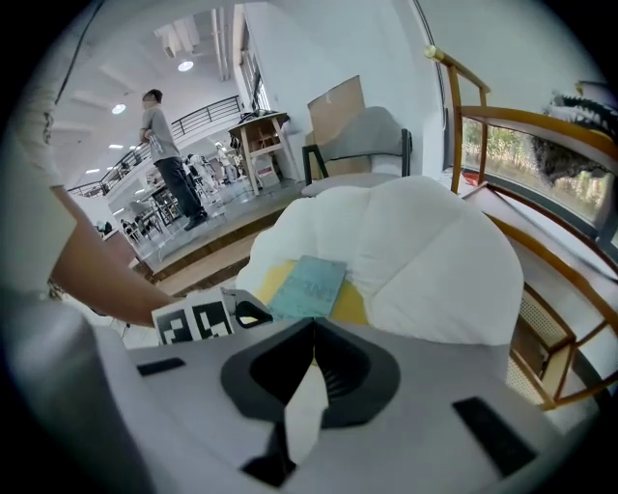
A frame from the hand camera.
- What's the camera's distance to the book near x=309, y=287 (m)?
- approx. 0.417 metres
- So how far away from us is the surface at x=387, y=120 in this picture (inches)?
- approx. 20.8 inches
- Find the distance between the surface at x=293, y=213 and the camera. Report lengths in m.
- approx. 0.600 metres
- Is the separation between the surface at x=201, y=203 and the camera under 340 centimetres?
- yep
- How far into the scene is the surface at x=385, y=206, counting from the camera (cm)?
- approx. 34.8 centimetres
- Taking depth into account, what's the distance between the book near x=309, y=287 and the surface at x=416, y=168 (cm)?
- approx. 70.6 centimetres
